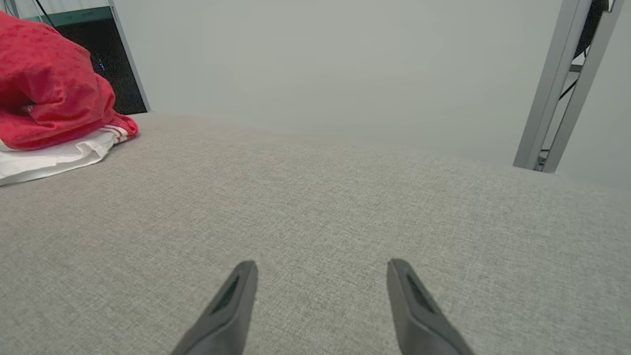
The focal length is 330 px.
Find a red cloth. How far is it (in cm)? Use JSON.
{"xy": [2, 67], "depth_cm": 26.8}
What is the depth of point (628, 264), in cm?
16.9
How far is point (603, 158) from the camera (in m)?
0.452
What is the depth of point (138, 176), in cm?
29.0
